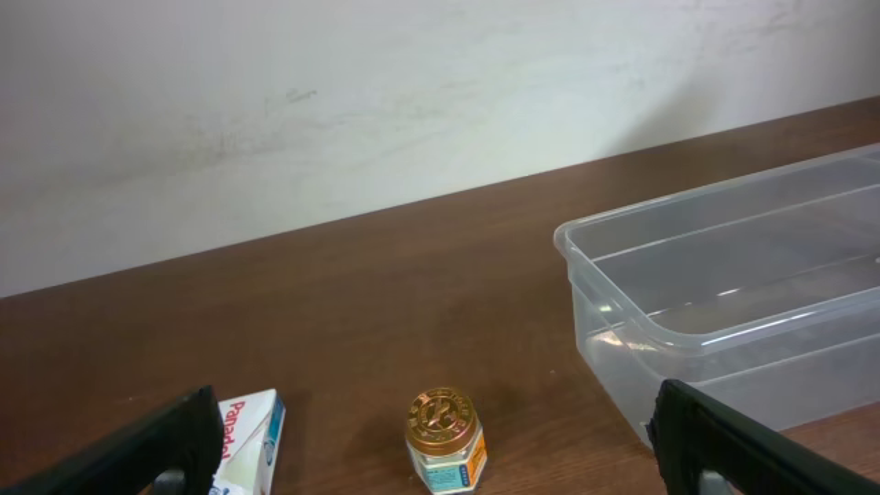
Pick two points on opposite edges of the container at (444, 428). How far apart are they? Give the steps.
Real span ~ 4.0 cm
Edge pixels: (409, 448), (482, 435)
Span in pixels = sqrt((482 - 409)**2 + (448 - 435)**2) = 74 px
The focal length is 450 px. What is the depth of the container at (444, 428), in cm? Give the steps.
Distance from the camera = focal length * real span / span in pixels = 450 * 4.0 / 74 = 24.3 cm
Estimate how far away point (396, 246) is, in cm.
52.8
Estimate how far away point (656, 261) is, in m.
0.323
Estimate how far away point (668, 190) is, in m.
0.535
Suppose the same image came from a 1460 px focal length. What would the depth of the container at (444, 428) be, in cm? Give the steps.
Distance from the camera = focal length * real span / span in pixels = 1460 * 4.0 / 74 = 78.9 cm
